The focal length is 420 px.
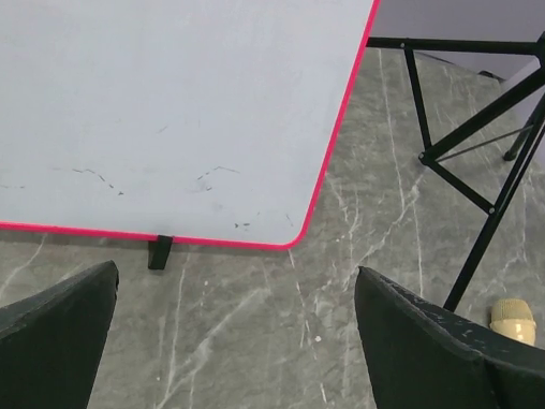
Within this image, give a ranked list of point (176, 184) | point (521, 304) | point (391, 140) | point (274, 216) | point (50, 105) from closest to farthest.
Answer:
point (50, 105) < point (176, 184) < point (274, 216) < point (521, 304) < point (391, 140)

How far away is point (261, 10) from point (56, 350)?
30.3cm

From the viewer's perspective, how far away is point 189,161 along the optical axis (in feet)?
1.159

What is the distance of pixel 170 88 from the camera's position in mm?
326

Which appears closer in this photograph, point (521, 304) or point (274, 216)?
point (274, 216)

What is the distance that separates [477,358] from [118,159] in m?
0.306

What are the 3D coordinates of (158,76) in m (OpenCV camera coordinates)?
(-0.087, -0.097, 0.319)

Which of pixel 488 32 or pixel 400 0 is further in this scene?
pixel 488 32

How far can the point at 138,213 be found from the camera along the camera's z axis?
0.351m

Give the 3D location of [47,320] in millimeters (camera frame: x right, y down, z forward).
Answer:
(-53, 27, 95)

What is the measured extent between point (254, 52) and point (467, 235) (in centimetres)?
43.2

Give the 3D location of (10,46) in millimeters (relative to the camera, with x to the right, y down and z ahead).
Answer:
(-175, -105, 274)

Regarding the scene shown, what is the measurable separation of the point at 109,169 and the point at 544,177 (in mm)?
787

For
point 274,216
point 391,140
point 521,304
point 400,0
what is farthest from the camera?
point 400,0

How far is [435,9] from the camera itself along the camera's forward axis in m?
0.710

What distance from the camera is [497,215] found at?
0.464m

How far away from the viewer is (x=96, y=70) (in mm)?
301

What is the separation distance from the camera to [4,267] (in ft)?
1.044

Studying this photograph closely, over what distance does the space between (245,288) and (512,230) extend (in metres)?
0.482

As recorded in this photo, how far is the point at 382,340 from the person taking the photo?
0.393ft

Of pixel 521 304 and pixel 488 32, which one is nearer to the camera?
pixel 521 304

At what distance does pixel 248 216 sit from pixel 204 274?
0.228 ft

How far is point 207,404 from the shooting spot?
1.125 ft
